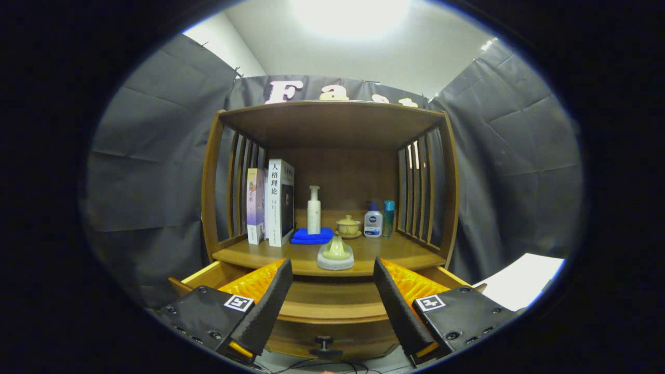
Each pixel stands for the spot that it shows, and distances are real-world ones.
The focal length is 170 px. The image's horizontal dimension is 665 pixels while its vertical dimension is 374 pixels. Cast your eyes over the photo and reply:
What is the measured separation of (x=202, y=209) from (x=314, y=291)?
13.65 inches

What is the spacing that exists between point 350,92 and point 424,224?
4.403 feet

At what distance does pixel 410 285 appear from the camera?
0.307 feet

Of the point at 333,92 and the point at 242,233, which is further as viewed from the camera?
the point at 333,92

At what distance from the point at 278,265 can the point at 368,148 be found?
608mm

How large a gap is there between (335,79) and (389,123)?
129.2 cm

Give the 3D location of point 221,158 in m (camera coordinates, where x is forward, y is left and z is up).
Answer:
(0.835, 0.695, 0.247)

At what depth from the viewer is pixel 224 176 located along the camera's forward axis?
82.2 cm

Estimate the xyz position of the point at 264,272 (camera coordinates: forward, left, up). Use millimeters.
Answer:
(115, 58, -73)

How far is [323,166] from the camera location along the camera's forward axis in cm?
65.4

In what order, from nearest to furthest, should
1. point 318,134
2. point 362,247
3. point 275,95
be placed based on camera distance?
point 362,247, point 318,134, point 275,95

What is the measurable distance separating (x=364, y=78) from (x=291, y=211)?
1.871m

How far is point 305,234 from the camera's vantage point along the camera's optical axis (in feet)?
1.620

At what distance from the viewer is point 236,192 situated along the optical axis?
44.4cm

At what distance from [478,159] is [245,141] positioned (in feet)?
4.313

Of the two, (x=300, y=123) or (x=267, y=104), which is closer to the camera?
(x=267, y=104)

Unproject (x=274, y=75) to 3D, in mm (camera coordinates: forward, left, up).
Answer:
(1095, 560, 1232)

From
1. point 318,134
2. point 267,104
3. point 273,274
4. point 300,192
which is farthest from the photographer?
point 300,192

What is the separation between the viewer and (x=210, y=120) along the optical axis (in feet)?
2.575

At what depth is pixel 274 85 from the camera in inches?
42.42

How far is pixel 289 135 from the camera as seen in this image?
0.501 meters

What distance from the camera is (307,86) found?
3.803 ft

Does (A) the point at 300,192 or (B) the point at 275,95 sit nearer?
(A) the point at 300,192
